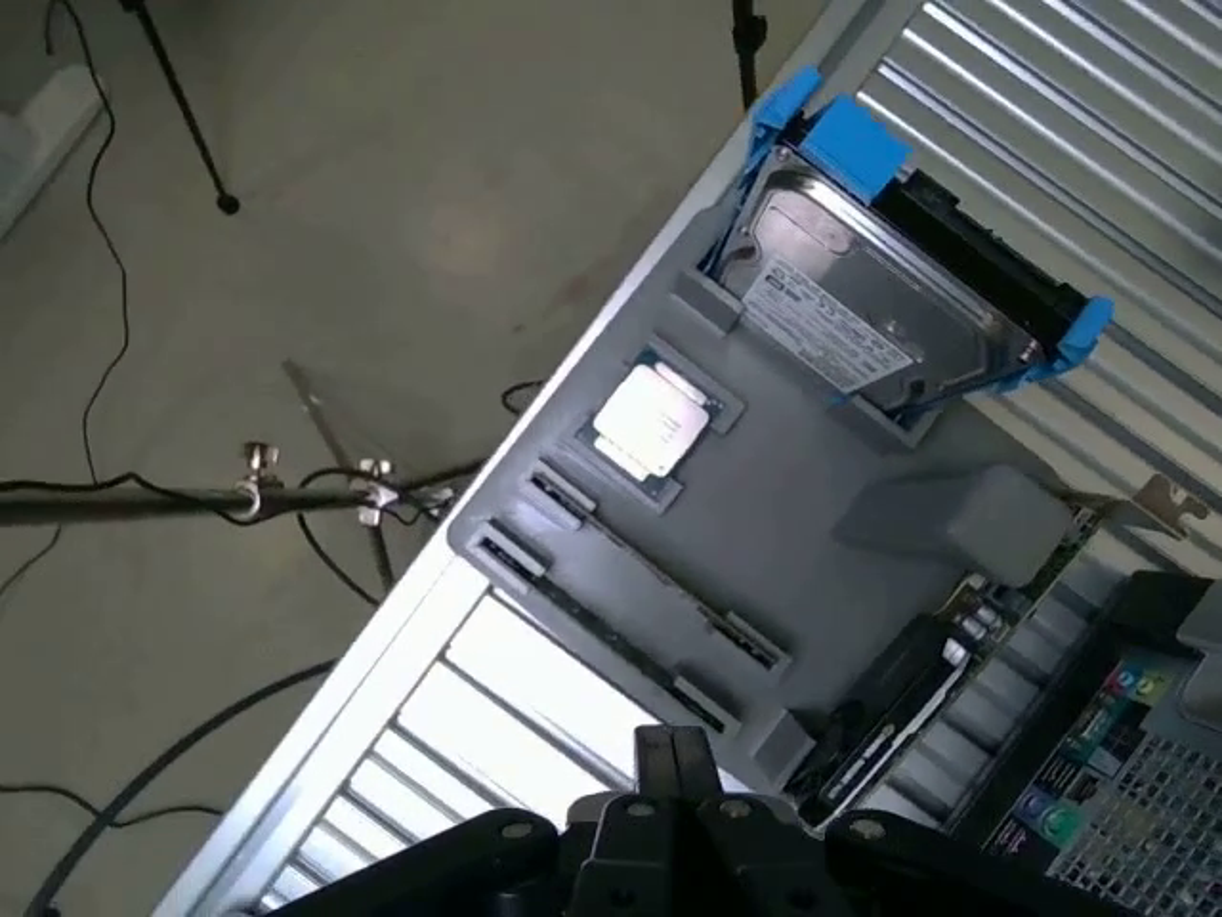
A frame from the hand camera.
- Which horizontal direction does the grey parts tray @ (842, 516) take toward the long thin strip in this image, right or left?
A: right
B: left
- B
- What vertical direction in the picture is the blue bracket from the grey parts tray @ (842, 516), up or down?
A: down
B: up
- B
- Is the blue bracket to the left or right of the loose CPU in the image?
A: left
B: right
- B
